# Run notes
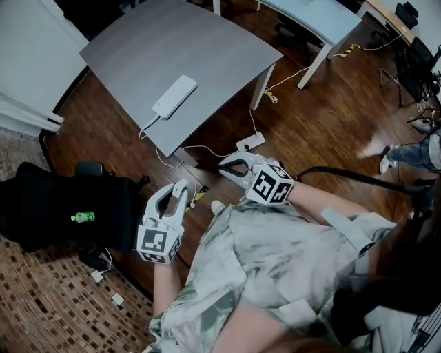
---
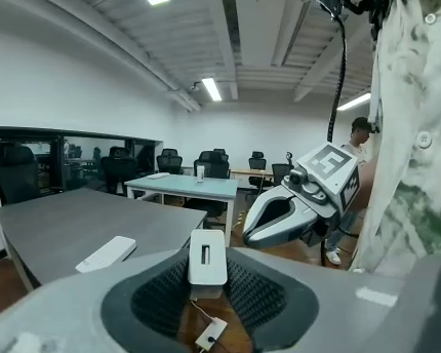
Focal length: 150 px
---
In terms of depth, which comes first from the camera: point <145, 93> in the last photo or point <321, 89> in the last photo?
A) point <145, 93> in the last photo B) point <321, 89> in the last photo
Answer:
A) point <145, 93> in the last photo
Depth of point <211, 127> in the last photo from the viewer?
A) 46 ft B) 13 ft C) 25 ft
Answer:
B) 13 ft
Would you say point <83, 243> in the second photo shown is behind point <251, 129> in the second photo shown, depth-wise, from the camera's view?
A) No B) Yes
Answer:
A) No
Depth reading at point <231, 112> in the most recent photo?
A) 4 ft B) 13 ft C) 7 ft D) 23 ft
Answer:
B) 13 ft
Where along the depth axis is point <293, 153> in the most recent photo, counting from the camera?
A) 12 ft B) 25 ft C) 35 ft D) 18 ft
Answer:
A) 12 ft
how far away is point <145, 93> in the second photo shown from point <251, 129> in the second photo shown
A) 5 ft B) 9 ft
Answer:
B) 9 ft
